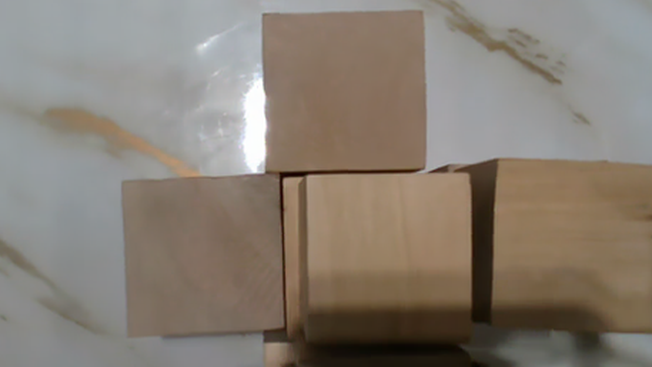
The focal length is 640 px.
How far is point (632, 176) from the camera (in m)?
0.186
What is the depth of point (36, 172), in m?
0.296
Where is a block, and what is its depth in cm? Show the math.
Pixel: (344, 57)
Opposite edges: (265, 93), (423, 89)
Size in pixels = √((423 - 265)² + (93 - 89)²) = 158 px
Actual size ≈ 5.7 cm
Distance from the camera = focal length × actual size / size in pixels = 640 × 5.7 / 158 = 23.1 cm
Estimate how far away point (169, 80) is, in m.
0.294
